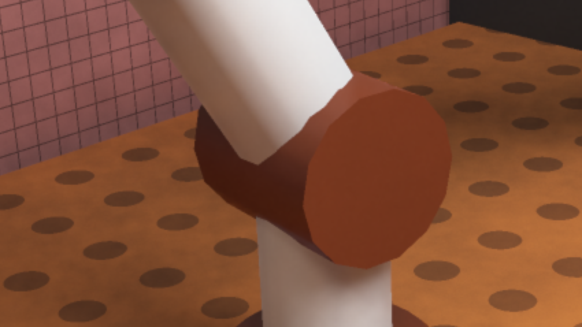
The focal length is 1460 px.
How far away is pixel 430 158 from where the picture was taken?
2.087 feet

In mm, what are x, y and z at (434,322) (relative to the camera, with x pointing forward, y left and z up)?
(779, -77, -85)

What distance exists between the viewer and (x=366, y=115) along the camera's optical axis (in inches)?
23.94

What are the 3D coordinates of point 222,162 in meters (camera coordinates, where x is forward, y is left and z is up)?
(0.651, 0.031, 0.001)

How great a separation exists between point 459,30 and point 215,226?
44.2 centimetres

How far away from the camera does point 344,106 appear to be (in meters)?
0.604

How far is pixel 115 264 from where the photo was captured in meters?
0.866

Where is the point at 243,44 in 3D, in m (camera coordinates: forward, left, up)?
(0.581, 0.019, 0.047)

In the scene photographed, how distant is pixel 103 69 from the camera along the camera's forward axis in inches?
42.08

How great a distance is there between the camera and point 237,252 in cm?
87.3

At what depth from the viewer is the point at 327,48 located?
2.011 ft

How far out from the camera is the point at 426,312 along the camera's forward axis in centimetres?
79.0

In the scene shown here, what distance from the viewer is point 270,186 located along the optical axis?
2.037 ft
